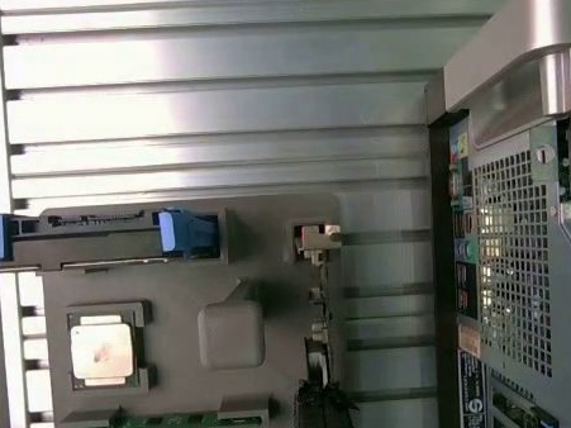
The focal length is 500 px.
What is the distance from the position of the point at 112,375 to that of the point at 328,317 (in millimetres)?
167

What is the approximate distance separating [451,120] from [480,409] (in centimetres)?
20.7

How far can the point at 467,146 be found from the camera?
325 mm

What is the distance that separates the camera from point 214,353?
223mm

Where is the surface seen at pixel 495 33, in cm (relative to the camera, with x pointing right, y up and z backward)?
(10.2, 8.7, -24.4)

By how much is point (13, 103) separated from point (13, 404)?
224mm

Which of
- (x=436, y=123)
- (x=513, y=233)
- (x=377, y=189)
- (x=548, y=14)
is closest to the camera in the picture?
(x=548, y=14)

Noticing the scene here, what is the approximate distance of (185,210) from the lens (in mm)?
249

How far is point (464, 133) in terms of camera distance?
0.331 m

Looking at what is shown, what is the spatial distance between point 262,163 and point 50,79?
0.554ft

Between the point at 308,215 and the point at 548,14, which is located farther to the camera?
the point at 308,215

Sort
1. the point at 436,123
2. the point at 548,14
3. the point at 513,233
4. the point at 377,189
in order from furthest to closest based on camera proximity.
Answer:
the point at 377,189 > the point at 436,123 > the point at 513,233 > the point at 548,14

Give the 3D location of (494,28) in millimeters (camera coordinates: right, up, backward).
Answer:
(102, 90, -245)

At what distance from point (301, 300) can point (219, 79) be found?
17.5 cm

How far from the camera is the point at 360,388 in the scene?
1.204 ft

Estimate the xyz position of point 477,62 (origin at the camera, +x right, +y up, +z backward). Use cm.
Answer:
(10.3, 8.0, -26.8)

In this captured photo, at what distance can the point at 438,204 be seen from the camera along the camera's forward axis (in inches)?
13.97

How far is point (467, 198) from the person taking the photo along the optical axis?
12.86 inches

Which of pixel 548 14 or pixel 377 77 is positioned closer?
pixel 548 14

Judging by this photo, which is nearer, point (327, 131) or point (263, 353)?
point (263, 353)

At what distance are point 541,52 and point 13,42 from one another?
36.0 centimetres

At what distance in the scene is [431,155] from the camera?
0.358m

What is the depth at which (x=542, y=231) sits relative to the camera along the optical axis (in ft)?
0.768
